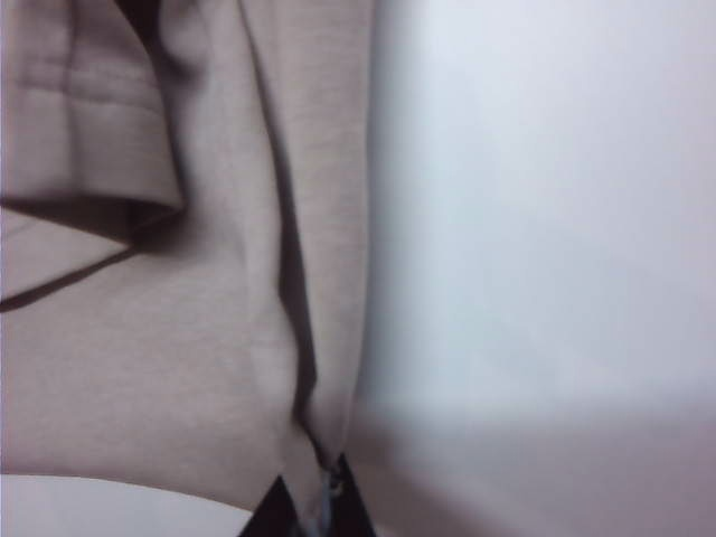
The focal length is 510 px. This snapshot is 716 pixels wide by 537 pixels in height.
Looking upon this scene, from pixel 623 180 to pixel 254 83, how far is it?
0.076 m

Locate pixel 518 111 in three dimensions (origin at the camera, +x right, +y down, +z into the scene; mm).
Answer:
(29, -29, 95)

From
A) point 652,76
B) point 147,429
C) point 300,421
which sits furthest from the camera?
point 147,429

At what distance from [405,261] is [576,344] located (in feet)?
0.123

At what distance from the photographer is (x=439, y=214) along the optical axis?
10.5cm

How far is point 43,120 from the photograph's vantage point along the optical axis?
93 millimetres

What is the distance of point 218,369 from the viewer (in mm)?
127

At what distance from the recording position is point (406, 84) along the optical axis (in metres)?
0.105

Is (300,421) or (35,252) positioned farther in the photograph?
(35,252)

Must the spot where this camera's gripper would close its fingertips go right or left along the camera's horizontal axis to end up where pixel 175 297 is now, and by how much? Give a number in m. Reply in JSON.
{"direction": "left", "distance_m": 0.040}

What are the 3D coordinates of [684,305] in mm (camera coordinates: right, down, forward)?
(55, 7, 88)

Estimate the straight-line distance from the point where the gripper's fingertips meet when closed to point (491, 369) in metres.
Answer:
0.040

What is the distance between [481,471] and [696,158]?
0.074m

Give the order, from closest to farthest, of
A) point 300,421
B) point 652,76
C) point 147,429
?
point 652,76 → point 300,421 → point 147,429

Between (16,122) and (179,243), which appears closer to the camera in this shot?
(16,122)

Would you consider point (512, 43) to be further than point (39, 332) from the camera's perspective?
No

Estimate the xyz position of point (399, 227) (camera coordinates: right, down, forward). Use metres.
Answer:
(0.008, -0.008, 0.110)

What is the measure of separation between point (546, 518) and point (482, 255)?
5.6 cm

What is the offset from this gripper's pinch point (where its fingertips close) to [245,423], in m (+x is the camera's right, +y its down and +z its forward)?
(-0.020, 0.001, 0.028)

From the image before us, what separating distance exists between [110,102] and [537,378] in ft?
0.332

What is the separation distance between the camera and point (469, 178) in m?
0.102

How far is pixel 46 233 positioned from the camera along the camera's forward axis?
0.516 feet

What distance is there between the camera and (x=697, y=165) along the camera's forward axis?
83mm

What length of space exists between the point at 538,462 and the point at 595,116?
68mm

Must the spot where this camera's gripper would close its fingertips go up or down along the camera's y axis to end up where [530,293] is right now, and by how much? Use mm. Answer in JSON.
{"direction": "up", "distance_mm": 32}

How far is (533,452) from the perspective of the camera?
0.104 m

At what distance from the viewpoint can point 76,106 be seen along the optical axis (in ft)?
0.318
